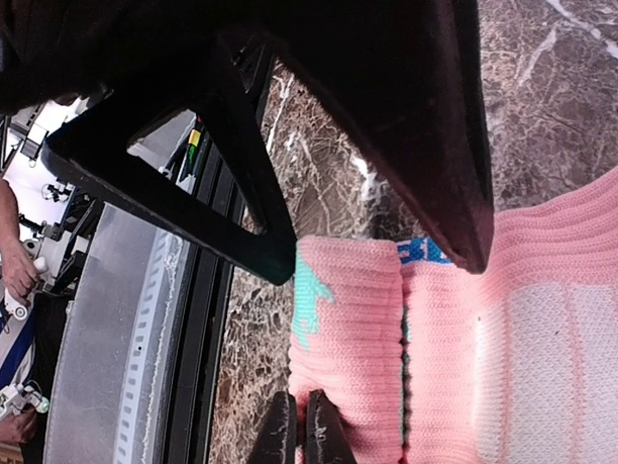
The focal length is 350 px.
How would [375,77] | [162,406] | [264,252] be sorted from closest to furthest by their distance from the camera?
1. [375,77]
2. [264,252]
3. [162,406]

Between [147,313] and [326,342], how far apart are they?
7.81 inches

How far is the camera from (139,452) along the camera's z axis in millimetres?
169

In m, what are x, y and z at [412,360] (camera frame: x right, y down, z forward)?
(0.027, 0.034, 0.084)

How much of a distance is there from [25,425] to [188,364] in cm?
81.4

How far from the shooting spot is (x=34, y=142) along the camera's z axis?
2278 millimetres

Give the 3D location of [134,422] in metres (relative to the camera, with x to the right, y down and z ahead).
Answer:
(-0.116, 0.127, 0.187)

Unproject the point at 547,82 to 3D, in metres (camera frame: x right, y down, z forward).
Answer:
(0.084, -0.052, 0.094)

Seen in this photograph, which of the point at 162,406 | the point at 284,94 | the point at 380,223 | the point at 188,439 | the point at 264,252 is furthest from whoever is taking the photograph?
the point at 284,94

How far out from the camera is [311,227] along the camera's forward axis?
0.15 meters

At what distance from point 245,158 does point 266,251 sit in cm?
2.8

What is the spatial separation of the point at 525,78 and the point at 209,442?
0.665ft

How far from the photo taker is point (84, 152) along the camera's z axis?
0.215ft

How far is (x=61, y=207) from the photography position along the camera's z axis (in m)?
2.62

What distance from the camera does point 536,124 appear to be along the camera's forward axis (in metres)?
0.09

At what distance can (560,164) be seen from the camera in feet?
0.27

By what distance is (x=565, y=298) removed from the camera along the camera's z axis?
0.06 meters

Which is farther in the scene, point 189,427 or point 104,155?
point 189,427

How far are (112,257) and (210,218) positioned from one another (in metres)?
0.37

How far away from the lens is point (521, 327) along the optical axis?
0.07m

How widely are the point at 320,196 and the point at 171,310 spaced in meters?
0.13

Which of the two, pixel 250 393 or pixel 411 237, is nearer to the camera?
pixel 411 237

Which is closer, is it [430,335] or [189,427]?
[430,335]
